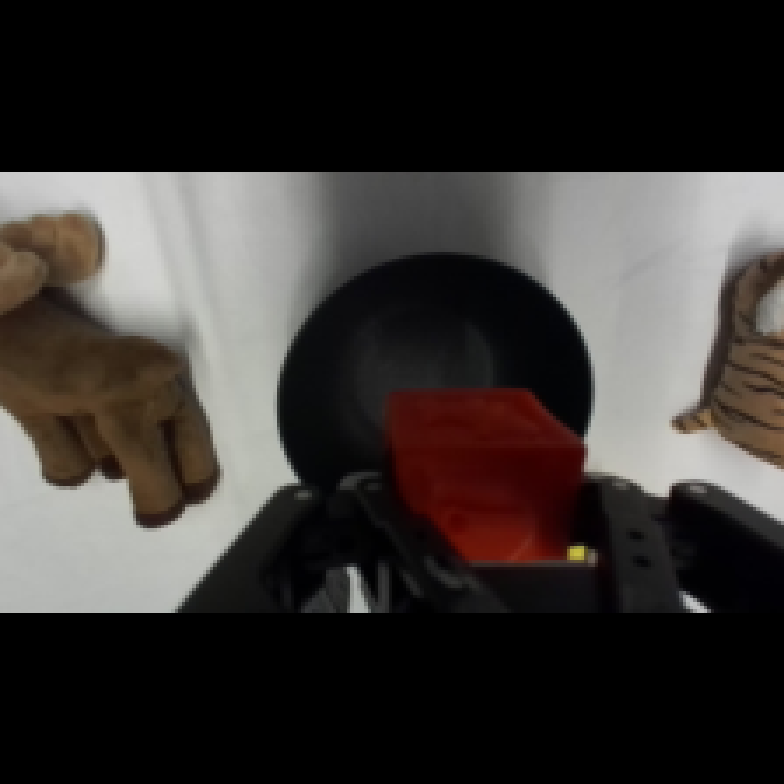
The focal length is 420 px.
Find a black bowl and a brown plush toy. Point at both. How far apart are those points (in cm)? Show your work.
Black bowl: at (446, 320), depth: about 27.5 cm
Brown plush toy: at (85, 397), depth: about 23.6 cm
Offset in the image plane: about 21.2 cm
Depth offset = 27.5 - 23.6 = 3.9 cm
Distance = sqrt(offset in the image plane^2 + depth offset^2) = sqrt(21.2^2 + 3.9^2) = 21.6 cm
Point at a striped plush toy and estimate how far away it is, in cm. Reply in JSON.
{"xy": [747, 407], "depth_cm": 26.6}
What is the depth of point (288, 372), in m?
0.230
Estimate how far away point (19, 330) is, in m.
0.229
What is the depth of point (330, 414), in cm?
27.8
